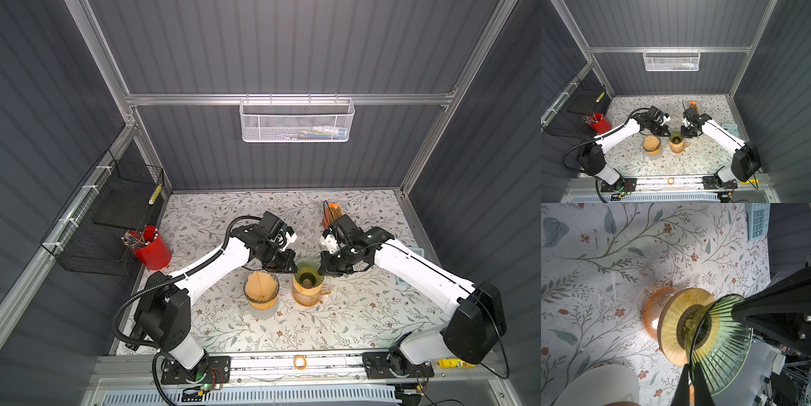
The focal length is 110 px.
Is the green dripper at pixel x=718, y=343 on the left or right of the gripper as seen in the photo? Right
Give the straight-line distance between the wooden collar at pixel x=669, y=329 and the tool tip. 5.0 cm
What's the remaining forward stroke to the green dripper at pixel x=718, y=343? 5.8 cm
